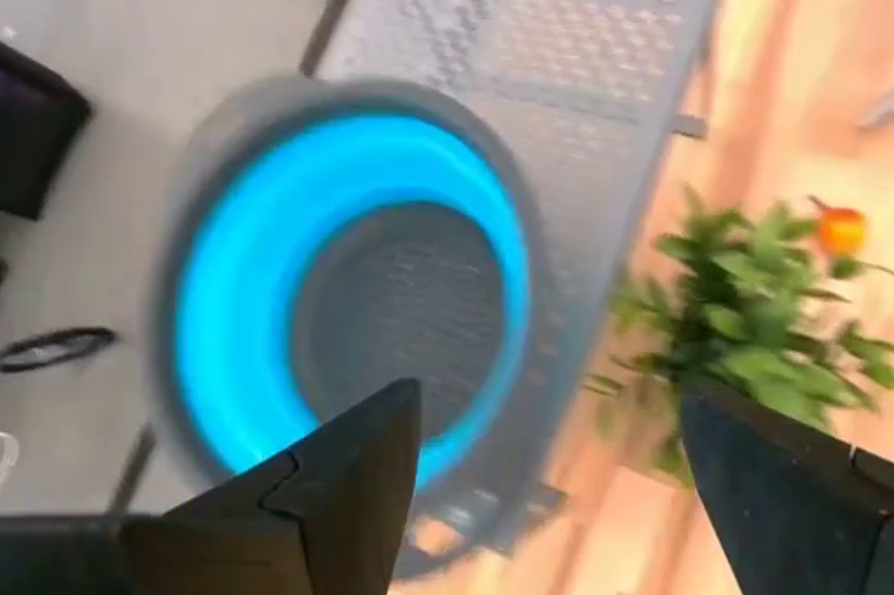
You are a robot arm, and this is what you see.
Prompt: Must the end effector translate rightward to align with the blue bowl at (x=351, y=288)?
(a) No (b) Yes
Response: (a)

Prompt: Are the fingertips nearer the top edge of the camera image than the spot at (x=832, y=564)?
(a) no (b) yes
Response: (b)

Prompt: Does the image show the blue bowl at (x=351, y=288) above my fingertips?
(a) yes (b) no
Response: (a)

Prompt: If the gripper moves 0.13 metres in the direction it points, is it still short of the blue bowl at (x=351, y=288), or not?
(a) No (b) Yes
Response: (b)

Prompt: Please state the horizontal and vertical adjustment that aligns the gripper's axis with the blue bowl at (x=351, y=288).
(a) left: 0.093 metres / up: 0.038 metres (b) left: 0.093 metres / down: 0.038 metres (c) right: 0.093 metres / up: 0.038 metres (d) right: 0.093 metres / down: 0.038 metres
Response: (b)

